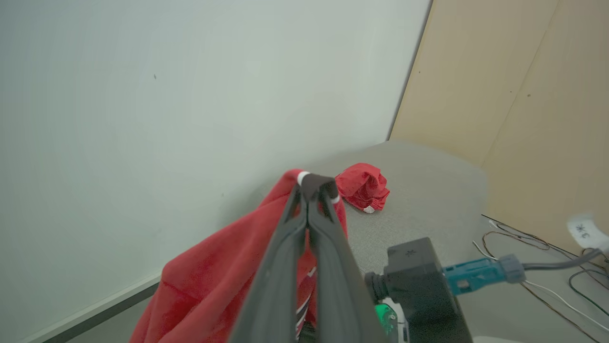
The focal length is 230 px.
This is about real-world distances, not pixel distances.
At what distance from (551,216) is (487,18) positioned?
1096mm

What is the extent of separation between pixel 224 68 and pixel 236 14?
0.431ft

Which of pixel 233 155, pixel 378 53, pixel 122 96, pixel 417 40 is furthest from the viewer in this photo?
pixel 417 40

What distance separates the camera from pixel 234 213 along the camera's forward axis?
0.82 meters

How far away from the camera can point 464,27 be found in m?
1.23

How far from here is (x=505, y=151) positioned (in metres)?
1.23

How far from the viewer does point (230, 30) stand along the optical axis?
1.828 feet

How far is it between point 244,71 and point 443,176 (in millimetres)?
809

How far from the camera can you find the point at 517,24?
1078 mm

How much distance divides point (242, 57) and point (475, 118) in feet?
4.35

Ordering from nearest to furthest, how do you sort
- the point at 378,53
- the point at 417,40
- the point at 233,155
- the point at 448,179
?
the point at 233,155, the point at 448,179, the point at 378,53, the point at 417,40

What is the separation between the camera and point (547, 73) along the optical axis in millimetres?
1045

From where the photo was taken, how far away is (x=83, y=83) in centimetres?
39.2

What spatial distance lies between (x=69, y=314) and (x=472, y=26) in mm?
2003

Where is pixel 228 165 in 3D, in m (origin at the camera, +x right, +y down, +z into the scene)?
(-0.237, -0.051, 0.719)

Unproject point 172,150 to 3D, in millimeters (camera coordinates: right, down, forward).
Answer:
(-327, -78, 567)

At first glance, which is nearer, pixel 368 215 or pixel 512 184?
pixel 368 215

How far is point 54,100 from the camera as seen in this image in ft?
1.21

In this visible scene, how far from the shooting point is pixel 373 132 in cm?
146.6

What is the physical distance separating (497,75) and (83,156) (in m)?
1.72

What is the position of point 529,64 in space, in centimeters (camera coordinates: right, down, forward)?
(111.7, -58.4, 108.4)

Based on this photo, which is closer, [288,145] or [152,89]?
[152,89]

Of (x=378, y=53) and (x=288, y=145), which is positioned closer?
(x=288, y=145)
